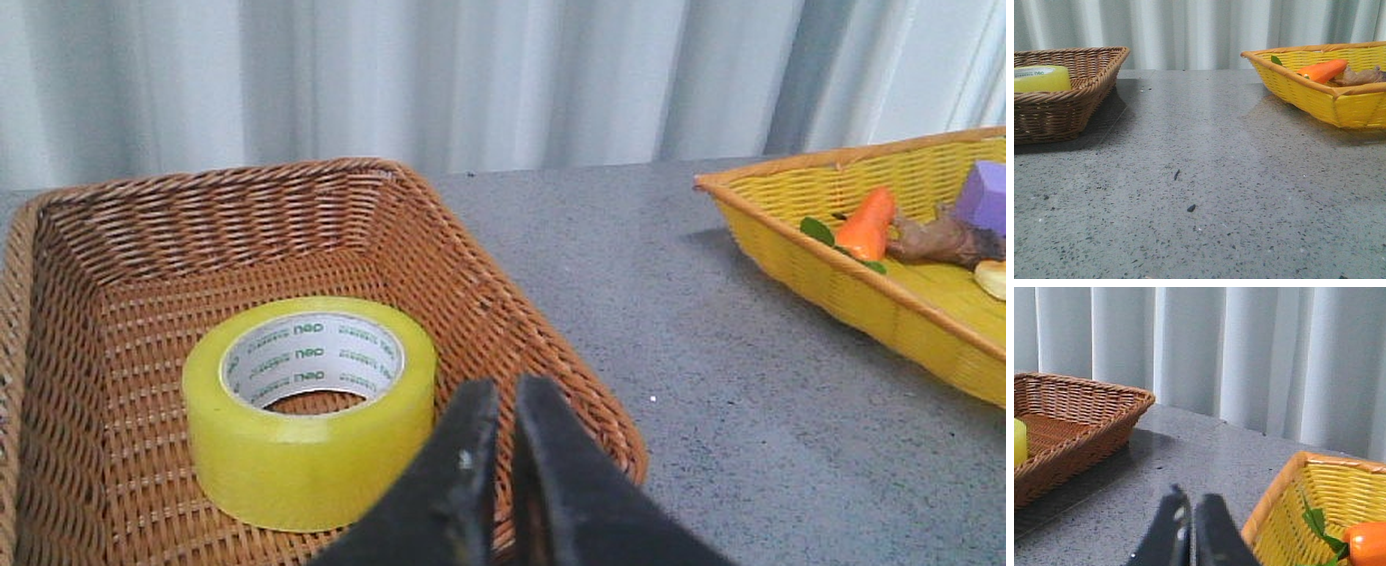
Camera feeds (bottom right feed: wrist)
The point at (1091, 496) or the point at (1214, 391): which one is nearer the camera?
the point at (1091, 496)
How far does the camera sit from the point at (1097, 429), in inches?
23.7 inches
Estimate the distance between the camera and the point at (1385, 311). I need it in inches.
27.6 inches
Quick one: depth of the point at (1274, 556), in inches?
17.4 inches
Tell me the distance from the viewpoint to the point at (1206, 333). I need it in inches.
33.3 inches
